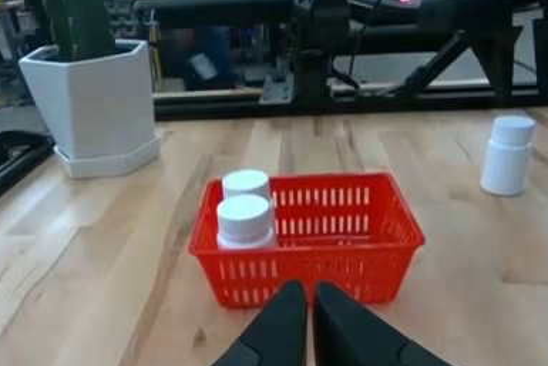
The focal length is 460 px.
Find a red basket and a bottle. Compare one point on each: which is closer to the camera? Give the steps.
Red basket: pixel (343, 252), depth ≈ 29.6 cm
Bottle: pixel (508, 153), depth ≈ 44.7 cm
Comparison: 29.6 < 44.7
Closer to the camera: red basket
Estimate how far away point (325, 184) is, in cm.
39.3
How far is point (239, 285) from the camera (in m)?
0.317
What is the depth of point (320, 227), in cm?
40.4
